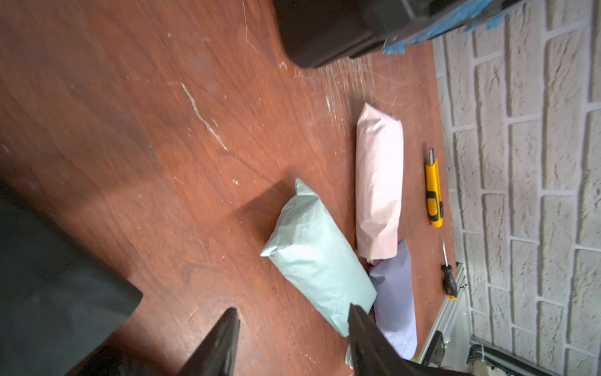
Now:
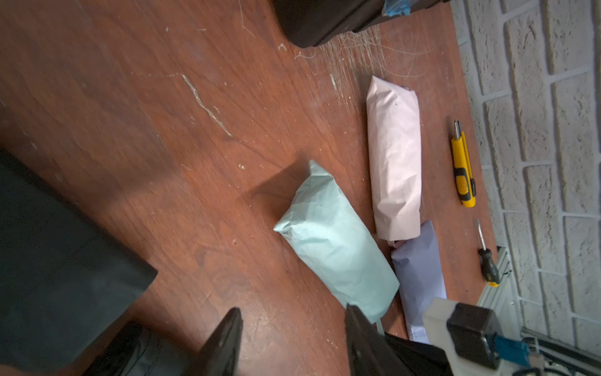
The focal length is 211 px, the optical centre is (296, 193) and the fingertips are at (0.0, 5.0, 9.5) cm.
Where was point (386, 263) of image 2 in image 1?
[365, 281]
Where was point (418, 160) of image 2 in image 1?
[399, 185]
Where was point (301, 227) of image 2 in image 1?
[288, 251]
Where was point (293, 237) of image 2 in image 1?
[279, 260]
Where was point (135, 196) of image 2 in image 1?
[121, 210]
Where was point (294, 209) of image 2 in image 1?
[281, 232]
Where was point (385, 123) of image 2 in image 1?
[373, 148]
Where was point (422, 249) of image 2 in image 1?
[397, 268]
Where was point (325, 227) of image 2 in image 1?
[311, 248]
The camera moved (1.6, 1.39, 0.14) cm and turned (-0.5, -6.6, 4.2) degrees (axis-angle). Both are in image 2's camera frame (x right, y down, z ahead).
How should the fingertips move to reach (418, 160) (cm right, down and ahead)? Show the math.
In image 1: (399, 185)
Lens distortion: small, but non-square pixels can throw off triangulation
Depth: about 24.5 cm
Right of the camera: about 14.2 cm
Down from the camera: about -3.6 cm
Offset = (right, down, depth) - fingertips = (14.2, -3.6, 24.5) - (0.0, 5.0, 9.5) = (14.2, -8.6, 15.0) cm
Is that point where the fingertips would close? no
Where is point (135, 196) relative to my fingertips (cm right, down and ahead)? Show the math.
In image 1: (121, 210)
Lens distortion: small
Corrected for the turn = (121, 210) rotated by (0.5, 6.6, -4.2) degrees = (160, 218)
Shift in x = 160 - 135 = 25 px
Pixels from centre = 160 - 296 = -136 px
Depth = (focal length * move right - pixels from centre * move ahead) / shift = (211 * 1.6 - (-136) * 0.14) / 25 = (337.6 - (-19.04)) / 25 = 356.64 / 25 = 14.3 cm
Right of the camera = (x - centre x) * depth / focal length = (135 - 296) * 14.3 / 211 = -10.9 cm
Down from the camera = (y - centre y) * depth / focal length = (196 - 193) * 14.3 / 211 = 0.2 cm
Offset = (right, down, depth) - fingertips = (-10.9, 0.2, 14.3) - (0.0, 5.0, 9.5) = (-10.9, -4.8, 4.8) cm
Is that point where the fingertips would close? no
